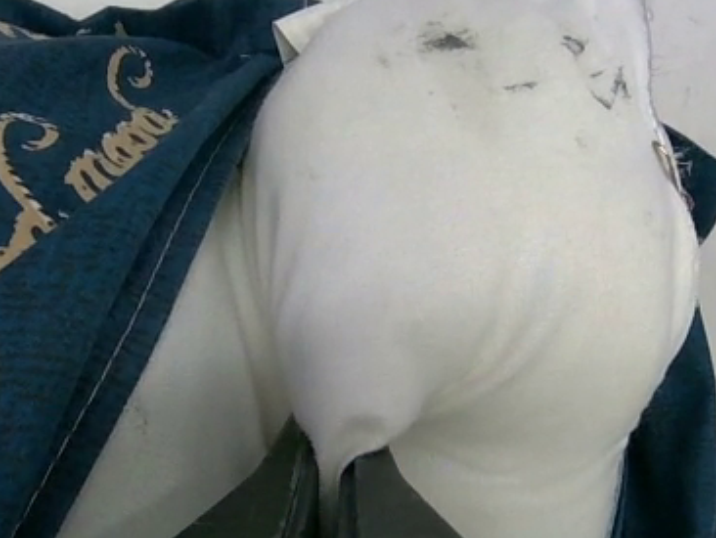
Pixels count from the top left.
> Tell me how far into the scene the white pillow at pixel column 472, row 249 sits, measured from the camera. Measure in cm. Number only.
14.8
